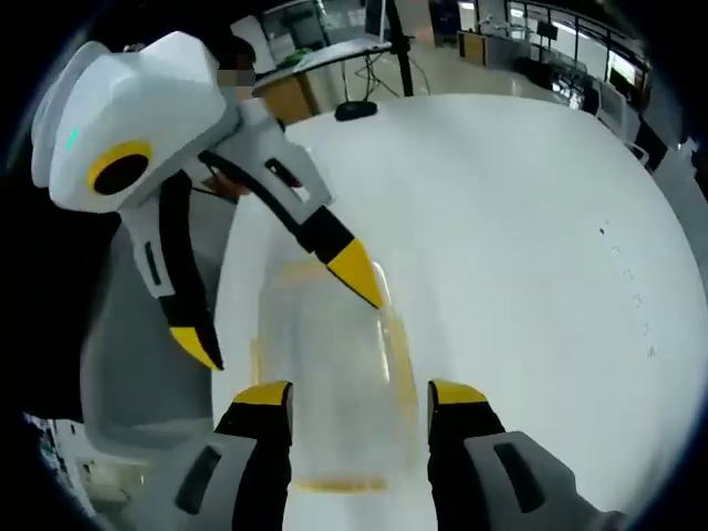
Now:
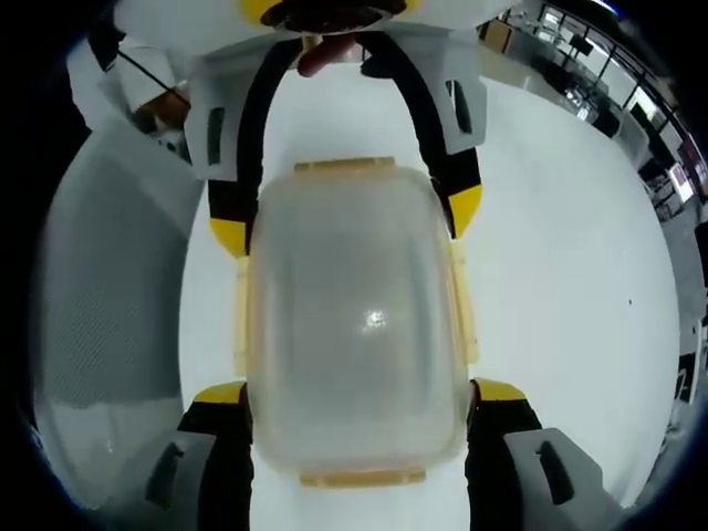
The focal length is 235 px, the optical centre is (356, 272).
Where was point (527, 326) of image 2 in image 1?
[463, 251]
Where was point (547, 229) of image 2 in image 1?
[479, 186]
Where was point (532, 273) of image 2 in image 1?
[464, 216]
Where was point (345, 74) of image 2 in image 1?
[326, 122]
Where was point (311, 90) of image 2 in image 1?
[302, 138]
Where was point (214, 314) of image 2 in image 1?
[243, 276]
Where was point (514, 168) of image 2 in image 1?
[449, 154]
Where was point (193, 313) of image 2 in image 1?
[229, 279]
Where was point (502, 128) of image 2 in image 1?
[443, 129]
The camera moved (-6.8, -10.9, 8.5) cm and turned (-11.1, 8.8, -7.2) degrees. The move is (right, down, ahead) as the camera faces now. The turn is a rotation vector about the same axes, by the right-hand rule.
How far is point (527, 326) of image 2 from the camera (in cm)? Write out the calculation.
Same point in image 1: (463, 251)
Lens distortion: too large to triangulate
Depth: about 16.9 cm
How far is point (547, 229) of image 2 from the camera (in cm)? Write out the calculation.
Same point in image 1: (479, 186)
Lens distortion: too large to triangulate
Depth: about 20.0 cm
